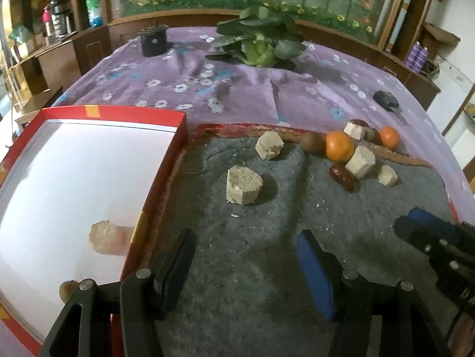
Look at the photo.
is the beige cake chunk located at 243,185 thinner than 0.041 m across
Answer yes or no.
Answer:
yes
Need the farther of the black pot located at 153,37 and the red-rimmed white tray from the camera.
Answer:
black pot
